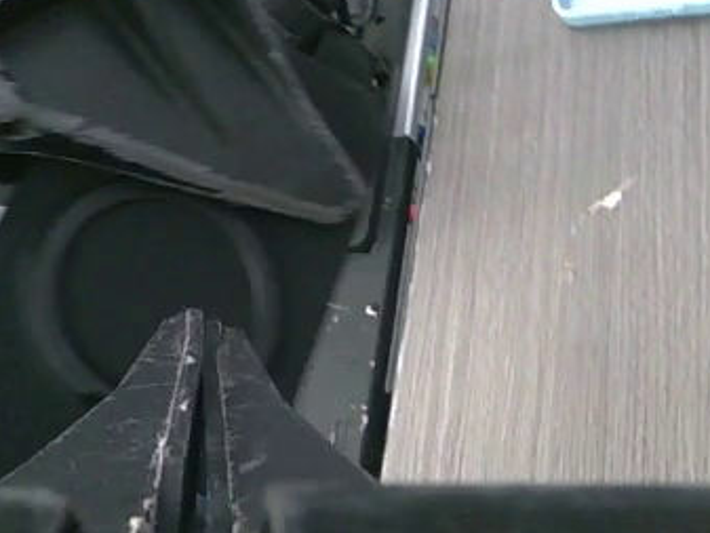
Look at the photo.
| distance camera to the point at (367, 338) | 474 millimeters |
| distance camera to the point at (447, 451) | 424 millimeters |
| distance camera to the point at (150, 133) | 184 millimeters |
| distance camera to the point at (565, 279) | 426 millimeters |
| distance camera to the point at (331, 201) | 205 millimeters |
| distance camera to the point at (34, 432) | 93 millimeters |
